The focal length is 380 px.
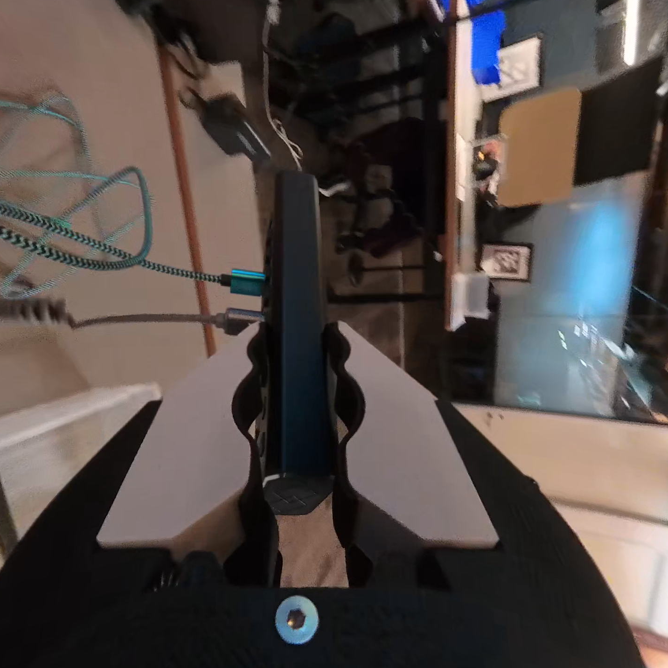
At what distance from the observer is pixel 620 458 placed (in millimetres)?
3598

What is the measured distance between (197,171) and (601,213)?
3653mm

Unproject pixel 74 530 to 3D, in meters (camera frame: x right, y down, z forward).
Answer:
(-0.045, 0.034, 0.059)

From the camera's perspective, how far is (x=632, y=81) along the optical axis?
3.972 feet

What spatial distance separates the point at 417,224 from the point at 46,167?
4.863 feet

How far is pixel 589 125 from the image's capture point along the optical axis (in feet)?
4.349

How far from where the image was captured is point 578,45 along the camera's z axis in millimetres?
3098

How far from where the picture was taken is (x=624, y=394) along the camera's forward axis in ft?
11.486

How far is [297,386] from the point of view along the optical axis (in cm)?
12.4

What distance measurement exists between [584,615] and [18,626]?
0.265 ft

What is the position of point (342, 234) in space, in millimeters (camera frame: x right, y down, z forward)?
(36, -687, 2716)

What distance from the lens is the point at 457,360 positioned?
4.035m

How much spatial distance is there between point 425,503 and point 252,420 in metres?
0.053

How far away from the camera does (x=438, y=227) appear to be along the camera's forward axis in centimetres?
167.8

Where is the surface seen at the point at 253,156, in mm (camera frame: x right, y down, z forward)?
(-126, -265, 576)

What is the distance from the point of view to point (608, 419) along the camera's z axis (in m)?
3.531

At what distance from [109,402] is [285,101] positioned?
204.2 cm
